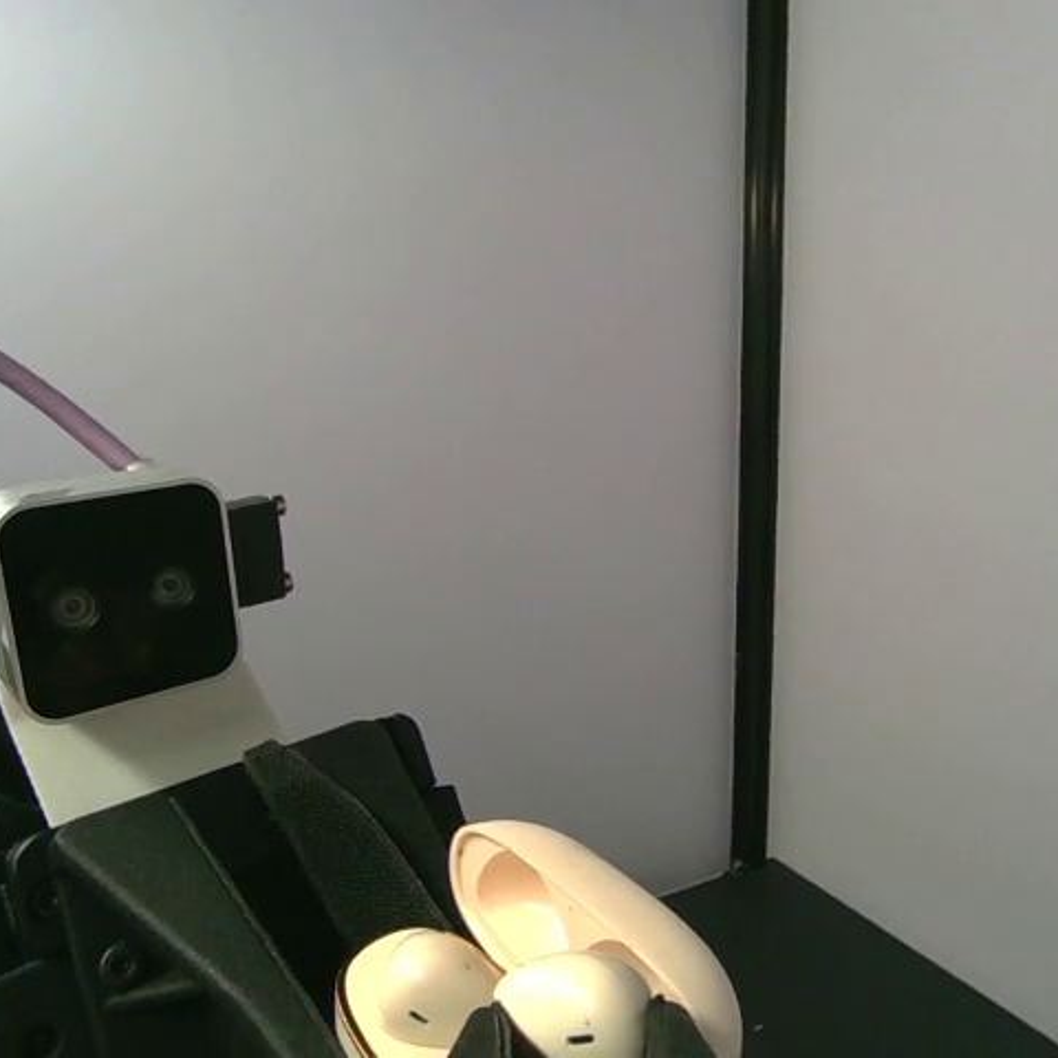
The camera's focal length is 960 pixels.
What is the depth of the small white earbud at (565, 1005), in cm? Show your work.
True span ≈ 1.7 cm
Opposite edges: (503, 1005), (646, 1005)
Apparent span = 646 − 503 = 143 px
Distance from the camera = focal length × true span / apparent span = 960 × 1.7 / 143 = 11.4 cm
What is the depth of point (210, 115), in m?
0.695
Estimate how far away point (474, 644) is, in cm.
86.1
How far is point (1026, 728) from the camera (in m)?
0.738
